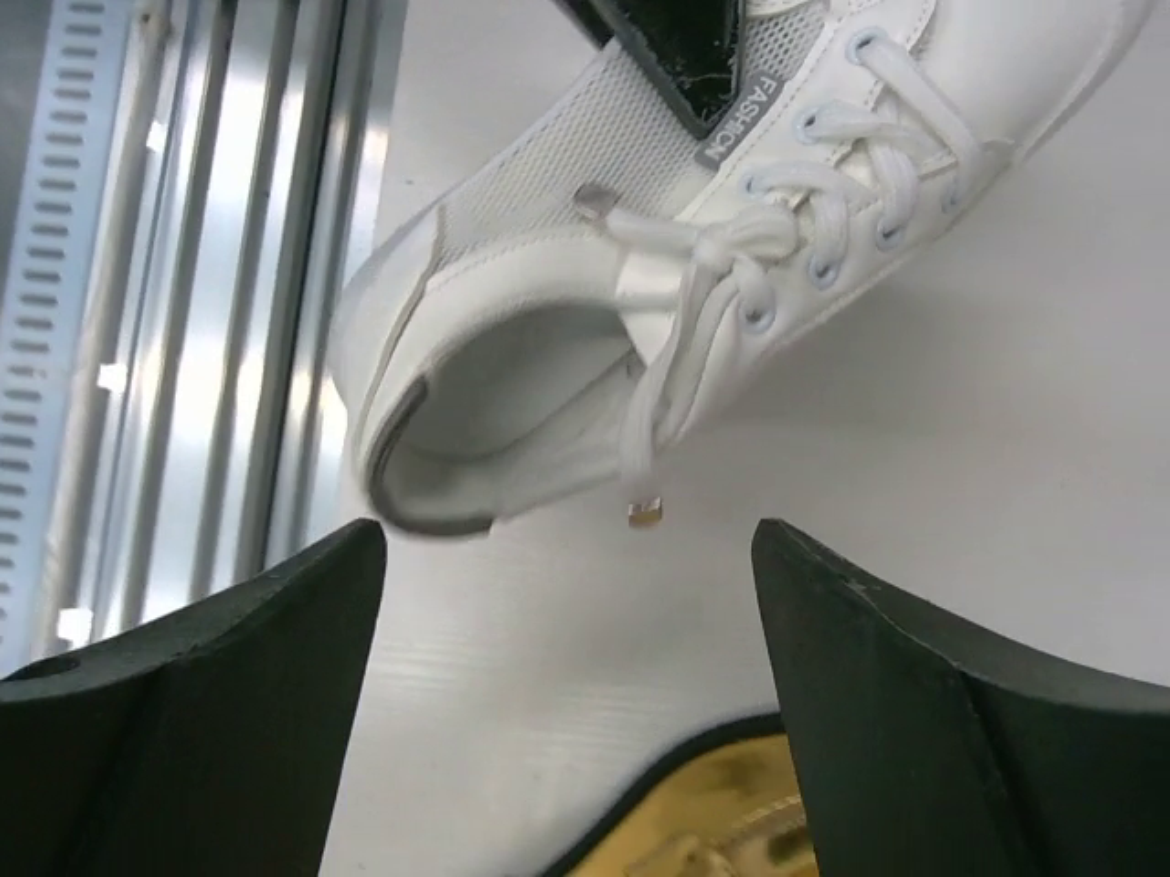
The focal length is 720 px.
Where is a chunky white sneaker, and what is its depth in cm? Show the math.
Pixel: (567, 315)
Opposite edges: (584, 73), (825, 318)
Apparent span = sqrt((825 - 584)^2 + (318 - 73)^2) = 344 px
Physical span: about 8.2 cm
Depth = focal length * physical span / apparent span = 720 * 8.2 / 344 = 17.2 cm
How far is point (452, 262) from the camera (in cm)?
16.6
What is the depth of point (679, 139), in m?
0.17
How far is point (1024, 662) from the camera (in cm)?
8.1
